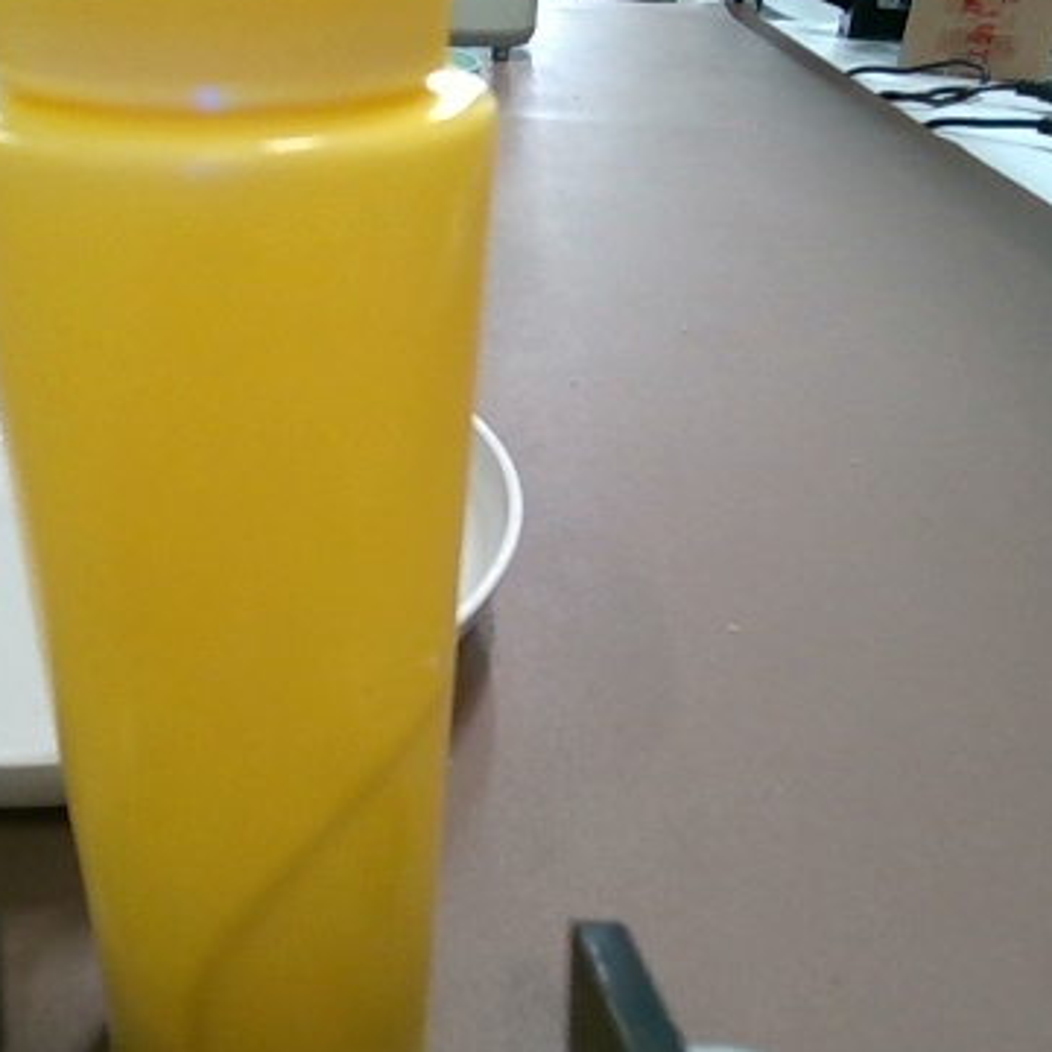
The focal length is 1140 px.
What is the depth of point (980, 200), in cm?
62.8
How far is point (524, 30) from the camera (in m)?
0.982
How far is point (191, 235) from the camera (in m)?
0.079
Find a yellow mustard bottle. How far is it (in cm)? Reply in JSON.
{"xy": [220, 144], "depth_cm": 7.7}
